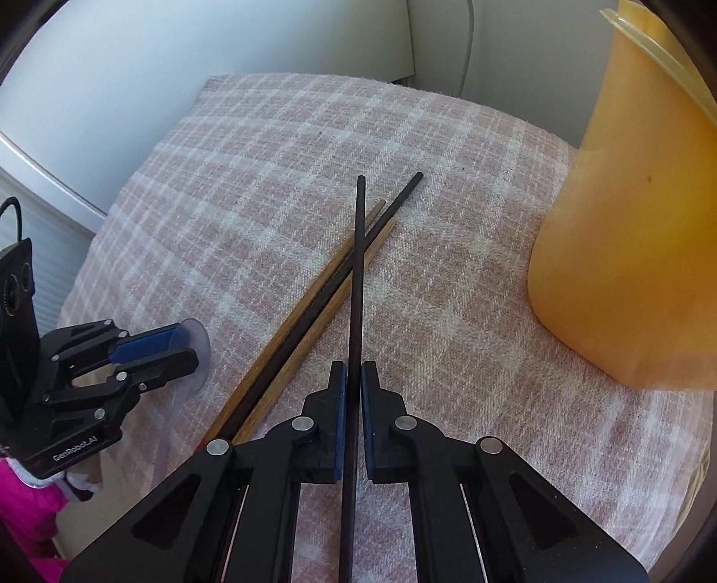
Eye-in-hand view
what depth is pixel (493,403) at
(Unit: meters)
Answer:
0.112 m.
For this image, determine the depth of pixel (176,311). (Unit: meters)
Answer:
0.161 m.
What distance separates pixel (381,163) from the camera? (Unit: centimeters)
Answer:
16.4 cm.
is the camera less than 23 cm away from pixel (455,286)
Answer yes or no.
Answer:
Yes.
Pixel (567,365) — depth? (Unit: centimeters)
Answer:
10.8 cm.
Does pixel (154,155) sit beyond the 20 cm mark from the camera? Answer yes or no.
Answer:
Yes.
